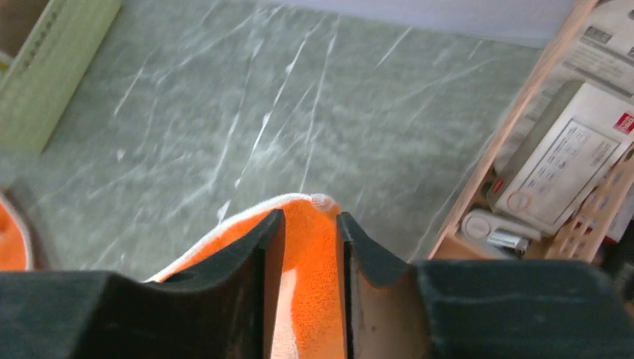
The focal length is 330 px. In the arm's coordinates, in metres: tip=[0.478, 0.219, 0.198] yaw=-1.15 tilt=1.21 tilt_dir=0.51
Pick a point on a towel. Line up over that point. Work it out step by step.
Towel: pixel (309, 319)
Going straight down, the gripper lands at: (360, 255)
Gap right in the image ≈ -0.047 m
Gap up in the image ≈ -0.058 m
Image right, in the arm's axes = (cos(yaw), sin(yaw)) = (cos(-1.15), sin(-1.15)) = (0.408, -0.913)
Image up, in the arm's axes = (-sin(yaw), cos(yaw)) = (0.913, 0.408)
Move = gap right × image right + gap up × image up = -0.047 × (0.408, -0.913) + (-0.058) × (0.913, 0.408) = (-0.072, 0.019) m
New position = tip + move = (0.478, 0.219) + (-0.072, 0.019) = (0.406, 0.238) m
Distance to move = √((-0.072)² + 0.019²) = 0.074 m
Lined up to begin with (within 0.02 m)? 0.074 ≥ 0.02, so no
